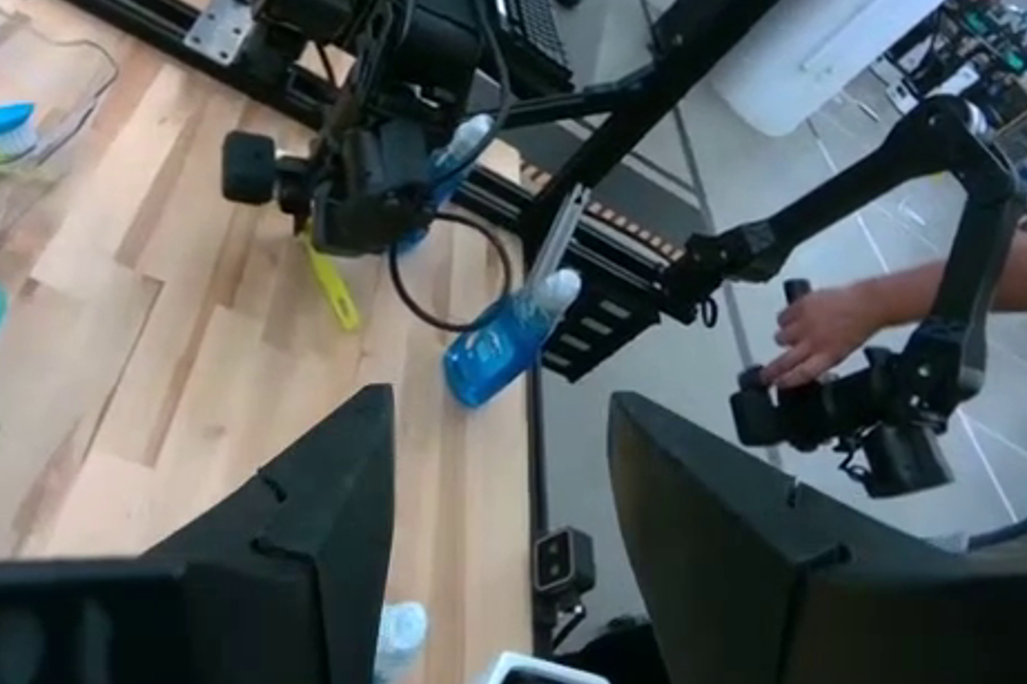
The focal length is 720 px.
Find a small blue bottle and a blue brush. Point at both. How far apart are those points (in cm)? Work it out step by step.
Small blue bottle: pixel (495, 353), depth ≈ 64.6 cm
Blue brush: pixel (1, 128), depth ≈ 56.1 cm
Difference in the image plane ≈ 43.3 cm
Depth difference = 64.6 - 56.1 = 8.5 cm
Straight-line distance = √(difference in the image plane² + depth difference²) = √(43.3² + 8.5²) = 44.1 cm
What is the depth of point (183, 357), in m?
0.55
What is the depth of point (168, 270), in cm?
58.9
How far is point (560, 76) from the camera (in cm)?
102.7
